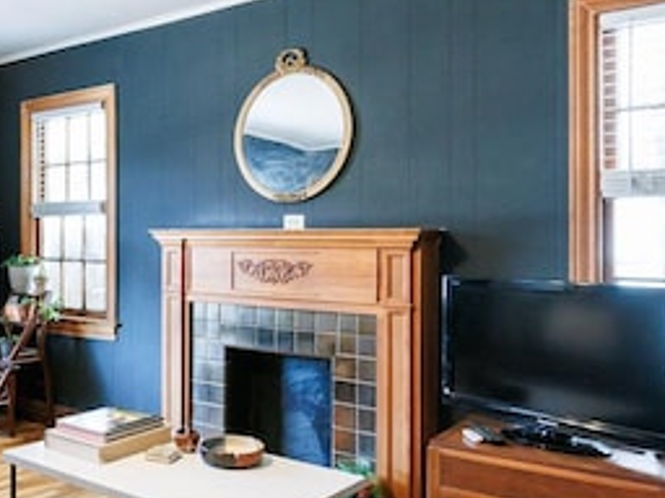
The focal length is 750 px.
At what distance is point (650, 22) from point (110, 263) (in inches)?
124

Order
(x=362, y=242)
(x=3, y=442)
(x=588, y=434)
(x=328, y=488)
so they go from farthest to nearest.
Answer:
1. (x=3, y=442)
2. (x=362, y=242)
3. (x=588, y=434)
4. (x=328, y=488)

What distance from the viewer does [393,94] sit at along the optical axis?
3.69 meters

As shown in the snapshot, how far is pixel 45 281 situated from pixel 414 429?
2.58 meters

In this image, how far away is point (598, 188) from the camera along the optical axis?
10.7ft

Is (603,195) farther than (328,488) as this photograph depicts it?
Yes

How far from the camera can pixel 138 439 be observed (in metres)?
2.75

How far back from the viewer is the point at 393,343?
11.4 ft

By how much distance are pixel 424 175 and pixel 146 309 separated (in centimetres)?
193

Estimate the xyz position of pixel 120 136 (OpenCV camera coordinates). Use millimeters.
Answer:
(-1344, -716, 4581)

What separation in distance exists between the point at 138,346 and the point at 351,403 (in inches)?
63.0

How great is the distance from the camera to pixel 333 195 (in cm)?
387

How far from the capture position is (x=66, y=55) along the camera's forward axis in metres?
4.82

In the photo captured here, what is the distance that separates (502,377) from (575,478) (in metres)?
0.50

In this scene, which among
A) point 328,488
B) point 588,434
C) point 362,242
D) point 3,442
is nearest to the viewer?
point 328,488

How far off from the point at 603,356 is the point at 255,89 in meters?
2.16

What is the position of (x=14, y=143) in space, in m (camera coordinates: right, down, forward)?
(-2.27, -0.75, 5.03)

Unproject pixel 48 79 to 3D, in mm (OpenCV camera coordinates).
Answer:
(-1958, -1176, 4887)

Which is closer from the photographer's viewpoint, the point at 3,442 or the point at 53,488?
the point at 53,488

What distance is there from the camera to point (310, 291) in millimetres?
3689

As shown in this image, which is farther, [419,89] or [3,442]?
[3,442]

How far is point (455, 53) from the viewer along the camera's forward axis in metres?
3.53

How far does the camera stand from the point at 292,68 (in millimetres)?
3932
